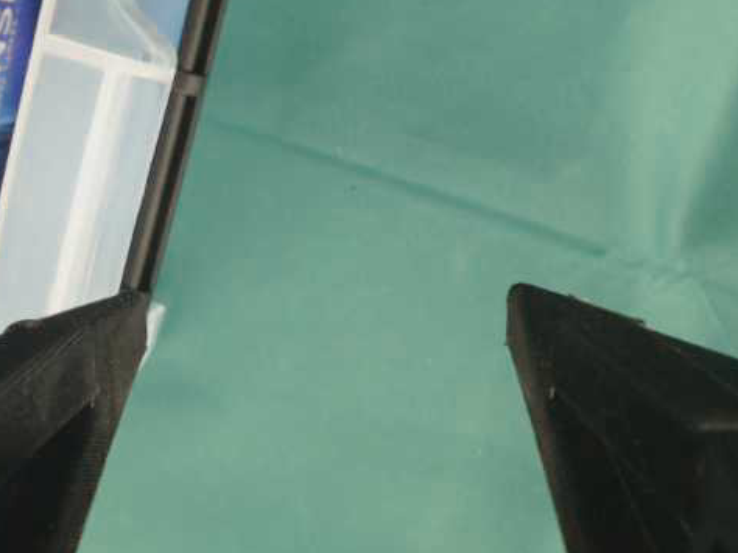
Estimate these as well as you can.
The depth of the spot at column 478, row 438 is 384 millimetres.
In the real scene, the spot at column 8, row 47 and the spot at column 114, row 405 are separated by 175 millimetres, point to point.
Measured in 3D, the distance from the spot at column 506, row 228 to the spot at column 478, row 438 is 81 millimetres.
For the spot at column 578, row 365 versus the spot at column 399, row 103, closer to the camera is the spot at column 578, row 365.
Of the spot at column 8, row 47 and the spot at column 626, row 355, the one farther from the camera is the spot at column 8, row 47.
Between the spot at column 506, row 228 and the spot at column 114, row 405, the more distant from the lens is the spot at column 506, row 228.
